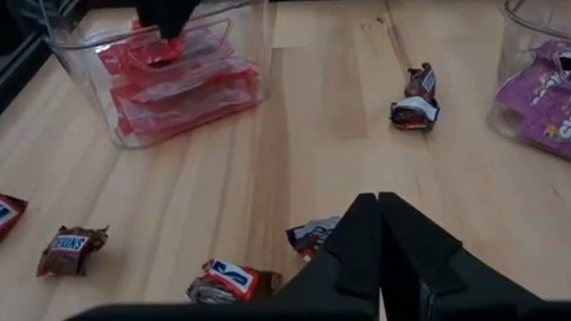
- camera depth of the spot at (134,130): 14.5 inches
- camera range to the spot at (164,267): 11.2 inches
- the spot at (106,70)-the spot at (60,254) closer to camera: the spot at (60,254)
- the spot at (357,161) z distance from camera: 13.1 inches
- the spot at (278,95) z distance from camera: 15.9 inches
- estimated 3D distance, the spot at (392,183) to the spot at (60,254): 8.9 inches
